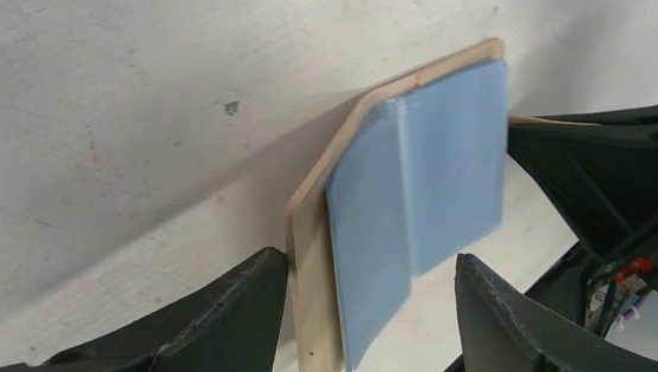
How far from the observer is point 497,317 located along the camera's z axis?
0.294 feet

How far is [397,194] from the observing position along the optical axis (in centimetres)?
21.9

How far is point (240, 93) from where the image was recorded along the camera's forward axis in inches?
6.66

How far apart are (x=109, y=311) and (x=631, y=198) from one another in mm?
208

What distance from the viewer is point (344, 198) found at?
0.20 m

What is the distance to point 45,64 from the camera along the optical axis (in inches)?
5.36

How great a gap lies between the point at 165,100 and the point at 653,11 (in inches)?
12.57

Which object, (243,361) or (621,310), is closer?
(243,361)

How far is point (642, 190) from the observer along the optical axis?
203mm

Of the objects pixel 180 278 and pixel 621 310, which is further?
pixel 621 310

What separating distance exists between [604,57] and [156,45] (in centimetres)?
26.6

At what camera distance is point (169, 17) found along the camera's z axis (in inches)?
5.87

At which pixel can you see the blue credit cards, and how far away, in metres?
(419, 180), 0.223 metres

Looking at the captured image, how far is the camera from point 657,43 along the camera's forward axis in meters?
0.34

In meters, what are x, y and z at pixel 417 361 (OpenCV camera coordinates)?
(0.053, 0.104, 0.294)

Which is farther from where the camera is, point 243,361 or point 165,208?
point 165,208

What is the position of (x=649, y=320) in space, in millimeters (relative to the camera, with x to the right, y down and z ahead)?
(380, 160, 560)

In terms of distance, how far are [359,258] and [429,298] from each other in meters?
0.08
